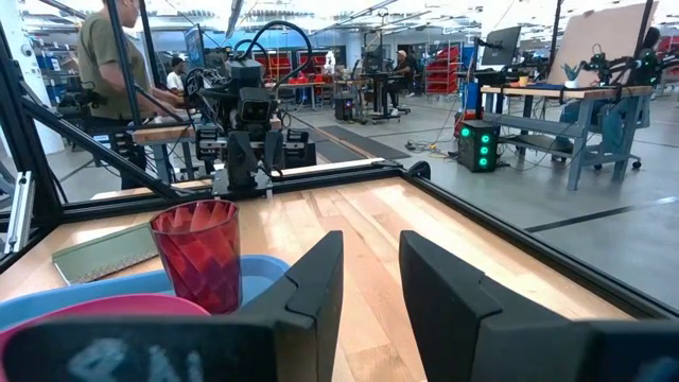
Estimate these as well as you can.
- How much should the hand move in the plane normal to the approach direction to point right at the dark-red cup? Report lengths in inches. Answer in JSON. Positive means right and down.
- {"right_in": -5.6, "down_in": 5.7}
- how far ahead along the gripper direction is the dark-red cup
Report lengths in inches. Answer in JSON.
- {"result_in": 7.3}
